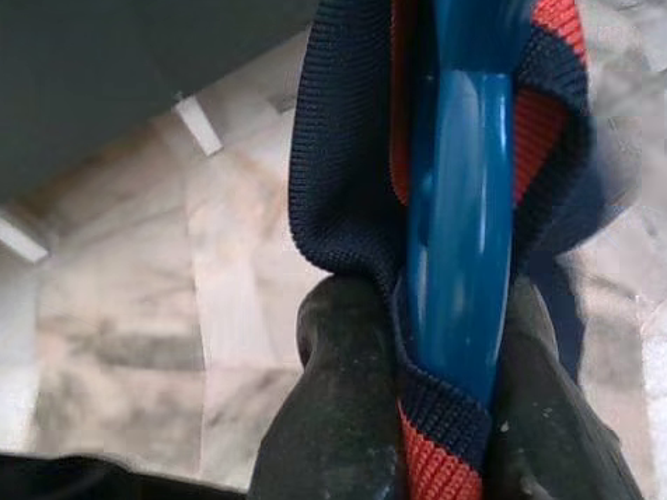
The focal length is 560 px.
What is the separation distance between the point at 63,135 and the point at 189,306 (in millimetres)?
321

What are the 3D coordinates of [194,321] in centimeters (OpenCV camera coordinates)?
(-22.2, 11.5, 91.3)

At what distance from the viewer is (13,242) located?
1031 mm

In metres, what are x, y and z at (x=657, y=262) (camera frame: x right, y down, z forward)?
(0.471, 0.018, 0.785)

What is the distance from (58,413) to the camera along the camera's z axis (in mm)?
883

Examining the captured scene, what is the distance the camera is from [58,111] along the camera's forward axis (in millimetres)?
865

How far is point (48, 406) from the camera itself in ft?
2.93

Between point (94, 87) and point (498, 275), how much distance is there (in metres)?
0.92

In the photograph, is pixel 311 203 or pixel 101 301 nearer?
pixel 311 203

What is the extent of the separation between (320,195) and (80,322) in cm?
97.7

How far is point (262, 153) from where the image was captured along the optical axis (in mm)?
1057

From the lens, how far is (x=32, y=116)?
0.86 meters

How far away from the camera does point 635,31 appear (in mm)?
1007

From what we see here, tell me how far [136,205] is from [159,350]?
302 millimetres

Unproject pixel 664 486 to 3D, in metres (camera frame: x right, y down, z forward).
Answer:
(0.403, 0.288, 0.644)

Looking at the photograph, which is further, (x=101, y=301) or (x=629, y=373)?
(x=101, y=301)

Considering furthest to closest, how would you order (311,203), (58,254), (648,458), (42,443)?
1. (58,254)
2. (42,443)
3. (648,458)
4. (311,203)

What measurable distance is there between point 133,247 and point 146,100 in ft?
0.85

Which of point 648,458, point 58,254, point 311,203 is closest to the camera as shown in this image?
point 311,203

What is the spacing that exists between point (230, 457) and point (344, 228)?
78.1cm

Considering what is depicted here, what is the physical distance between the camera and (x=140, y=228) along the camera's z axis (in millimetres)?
1030

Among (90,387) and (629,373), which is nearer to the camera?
(629,373)

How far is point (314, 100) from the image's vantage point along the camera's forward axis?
0.257ft
